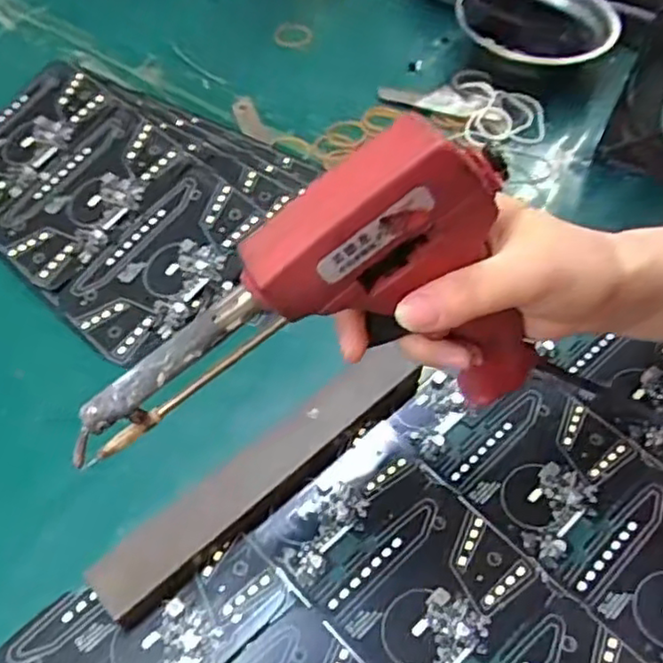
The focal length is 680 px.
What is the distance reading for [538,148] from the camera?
1.826ft

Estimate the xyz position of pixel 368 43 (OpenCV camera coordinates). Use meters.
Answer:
(0.036, -0.291, 0.710)

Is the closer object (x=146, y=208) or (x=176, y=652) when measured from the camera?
(x=176, y=652)

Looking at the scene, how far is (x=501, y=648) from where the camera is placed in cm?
31.7

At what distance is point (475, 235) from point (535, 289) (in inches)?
1.20

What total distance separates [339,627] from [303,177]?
0.296 metres

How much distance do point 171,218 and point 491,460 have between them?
24.6 cm

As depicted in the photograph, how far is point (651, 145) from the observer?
1.696 ft

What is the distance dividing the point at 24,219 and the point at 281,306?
0.288 metres

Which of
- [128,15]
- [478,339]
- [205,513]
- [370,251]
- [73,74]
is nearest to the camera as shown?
[370,251]

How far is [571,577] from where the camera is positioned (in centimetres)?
34.2

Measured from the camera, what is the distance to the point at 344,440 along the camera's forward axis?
373 mm

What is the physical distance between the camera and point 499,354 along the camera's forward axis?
30.2cm

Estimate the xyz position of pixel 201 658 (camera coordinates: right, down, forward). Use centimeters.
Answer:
(-6.0, 15.0, 30.5)

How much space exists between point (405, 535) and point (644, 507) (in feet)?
0.420

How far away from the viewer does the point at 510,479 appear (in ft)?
1.224

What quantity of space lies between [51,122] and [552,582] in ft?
1.415

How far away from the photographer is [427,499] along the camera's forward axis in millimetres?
360

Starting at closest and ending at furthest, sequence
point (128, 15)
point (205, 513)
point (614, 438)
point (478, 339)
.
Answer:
point (478, 339) < point (205, 513) < point (614, 438) < point (128, 15)

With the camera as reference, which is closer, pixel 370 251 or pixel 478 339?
pixel 370 251

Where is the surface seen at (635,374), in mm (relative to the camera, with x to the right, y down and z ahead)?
(182, 26, 419)

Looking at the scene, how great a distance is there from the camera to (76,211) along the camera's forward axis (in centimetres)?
44.7

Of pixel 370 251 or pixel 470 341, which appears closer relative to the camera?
pixel 370 251
